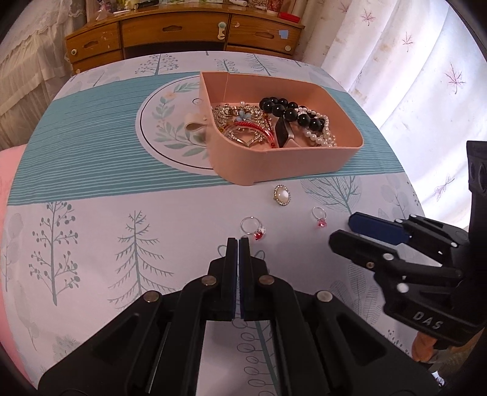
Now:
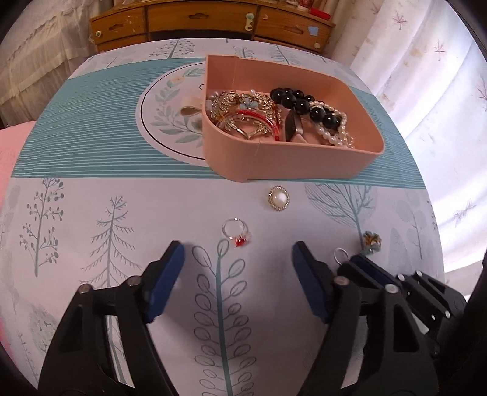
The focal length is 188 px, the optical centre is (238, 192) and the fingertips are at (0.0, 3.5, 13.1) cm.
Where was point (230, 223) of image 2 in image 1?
[246, 221]
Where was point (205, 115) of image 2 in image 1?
[217, 130]
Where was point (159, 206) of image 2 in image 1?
[179, 216]
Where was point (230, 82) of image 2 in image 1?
[221, 95]
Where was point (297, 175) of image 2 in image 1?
[294, 174]
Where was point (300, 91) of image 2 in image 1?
[284, 99]
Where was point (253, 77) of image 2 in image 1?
[242, 90]
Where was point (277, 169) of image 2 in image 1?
[278, 171]
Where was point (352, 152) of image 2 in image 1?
[337, 150]
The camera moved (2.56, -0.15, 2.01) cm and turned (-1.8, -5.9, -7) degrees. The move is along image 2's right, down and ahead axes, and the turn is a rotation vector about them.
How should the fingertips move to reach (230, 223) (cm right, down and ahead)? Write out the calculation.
Match in image 1: (246, 221)
Lens distortion: small
Without the rotation = (246, 221) rotated by (1.8, 5.9, 7) degrees = (262, 217)
Shift in x = 262 - 230 = 32 px
Pixels from centre = 262 - 238 = 24 px
Depth = (focal length * move right - pixels from centre * move ahead) / shift = (188 * 2.56 - 24 * 2.01) / 32 = (481.28 - 48.24) / 32 = 433.04 / 32 = 13.5 cm
Right of the camera = (x - centre x) * depth / focal length = (230 - 238) * 13.5 / 188 = -0.6 cm
Down from the camera = (y - centre y) * depth / focal length = (223 - 192) * 13.5 / 188 = 2.2 cm
From the fingertips = (right, down, depth) - fingertips = (-0.6, 2.2, 13.5) - (0.0, 3.5, 13.1) = (-0.6, -1.3, 0.4) cm
If I closed now, would that point be between the fingertips? maybe
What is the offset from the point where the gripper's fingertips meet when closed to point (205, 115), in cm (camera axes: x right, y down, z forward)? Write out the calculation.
Match in image 1: (217, 130)
Lens distortion: small
Without the rotation = (217, 130) rotated by (1.8, 5.9, 7) degrees = (244, 123)
Shift in x = 244 - 205 = 39 px
Pixels from centre = 244 - 238 = 6 px
Depth = (focal length * move right - pixels from centre * move ahead) / shift = (188 * 2.56 - 6 * 2.01) / 39 = (481.28 - 12.06) / 39 = 469.22 / 39 = 12.0 cm
Right of the camera ~ -2.3 cm
Down from the camera ~ -5.3 cm
From the fingertips = (right, down, depth) - fingertips = (-2.3, -5.3, 12.0) - (0.0, 3.5, 13.1) = (-2.3, -8.8, -1.1) cm
If I closed now, would that point be between the fingertips? no
